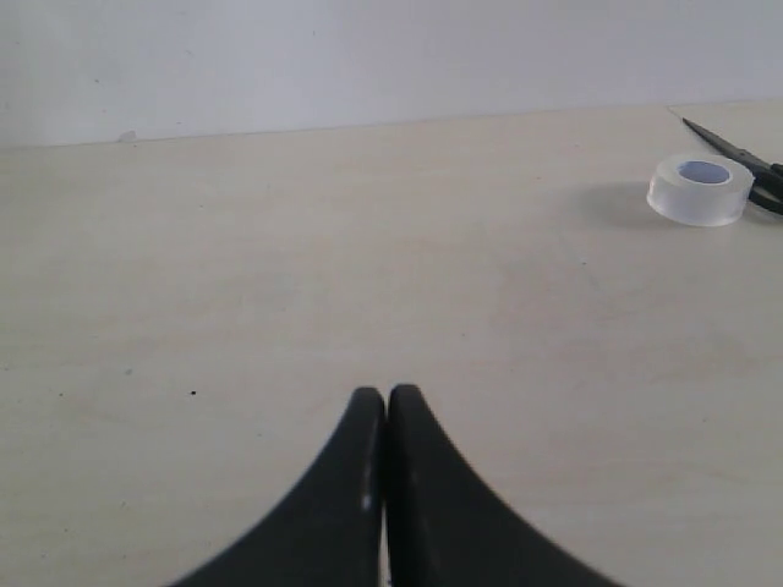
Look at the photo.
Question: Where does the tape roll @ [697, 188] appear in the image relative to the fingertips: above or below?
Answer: Above.

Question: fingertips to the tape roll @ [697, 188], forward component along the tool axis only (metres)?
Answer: 0.361 m.

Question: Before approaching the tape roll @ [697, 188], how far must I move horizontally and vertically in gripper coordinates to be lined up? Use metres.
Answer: Right: 0.244 m; down: 0.036 m.

